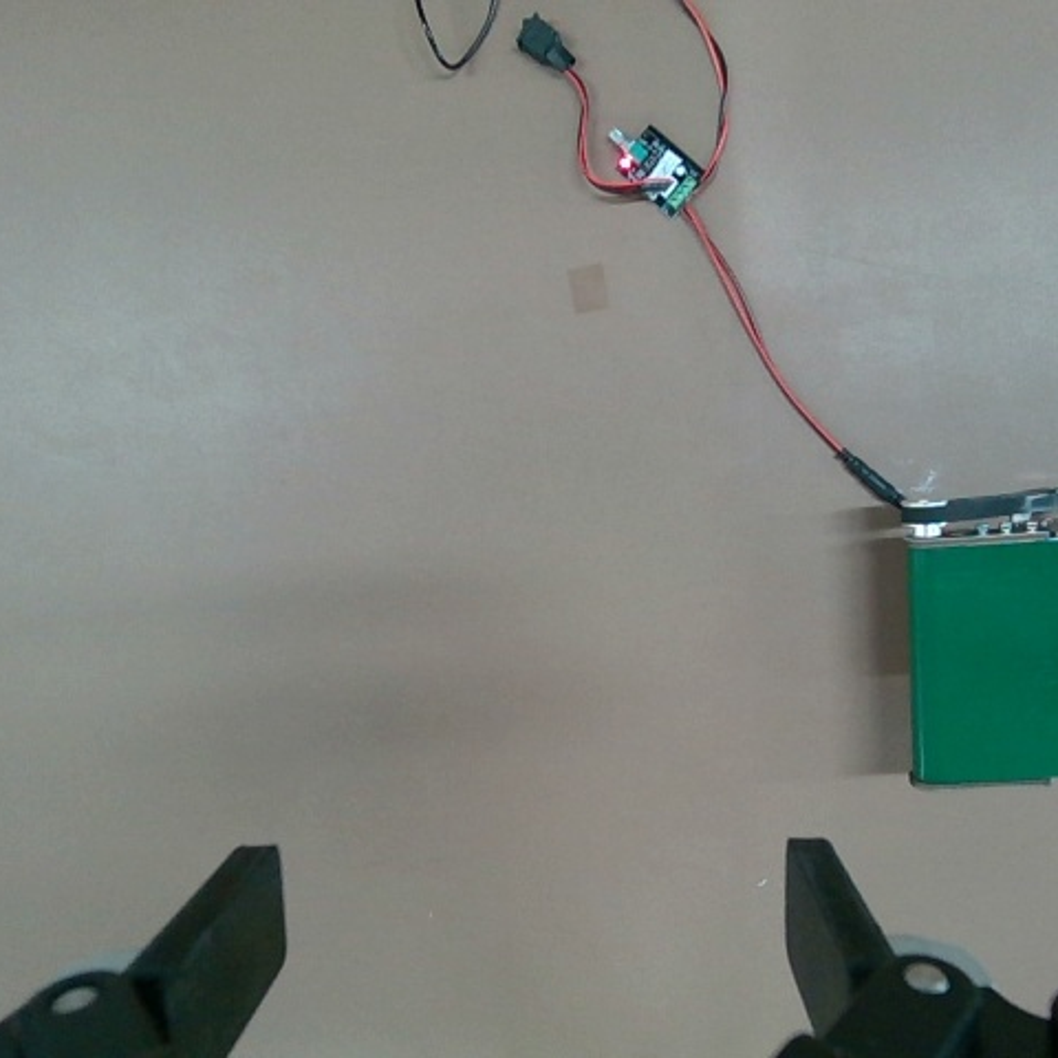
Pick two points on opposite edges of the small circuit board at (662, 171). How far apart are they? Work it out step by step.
Physical size ≈ 6.6 cm
Endpoints: (614, 130), (690, 196)
Size in pixels = √((690 - 614)² + (196 - 130)²) = 101 px
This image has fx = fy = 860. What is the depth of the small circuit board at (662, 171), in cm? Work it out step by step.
Depth = focal length · physical size / size in pixels = 860 · 6.6 / 101 = 56.2 cm
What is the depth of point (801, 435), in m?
0.571
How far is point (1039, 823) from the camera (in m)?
0.596
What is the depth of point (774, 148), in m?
0.546
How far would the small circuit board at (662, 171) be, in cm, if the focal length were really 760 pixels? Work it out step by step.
Depth = focal length · physical size / size in pixels = 760 · 6.6 / 101 = 49.7 cm
